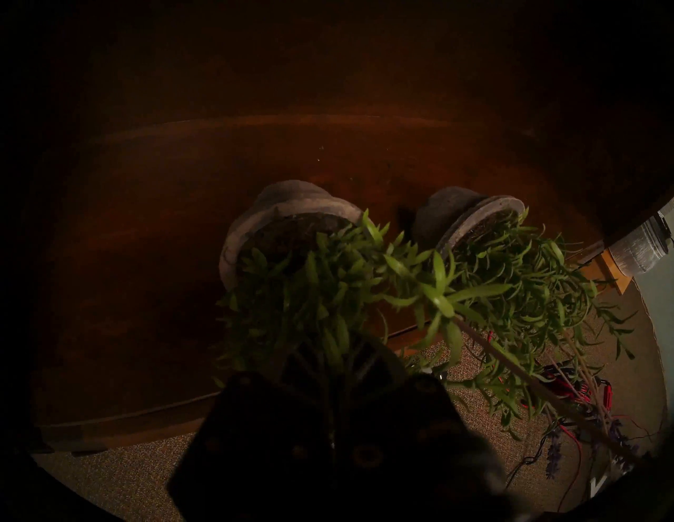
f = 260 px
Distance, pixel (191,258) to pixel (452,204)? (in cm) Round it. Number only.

21

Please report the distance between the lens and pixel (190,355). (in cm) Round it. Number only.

16

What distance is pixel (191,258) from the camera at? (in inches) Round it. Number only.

8

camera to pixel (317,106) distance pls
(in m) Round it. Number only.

0.31

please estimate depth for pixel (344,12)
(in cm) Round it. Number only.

22

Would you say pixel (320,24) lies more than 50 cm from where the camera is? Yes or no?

no

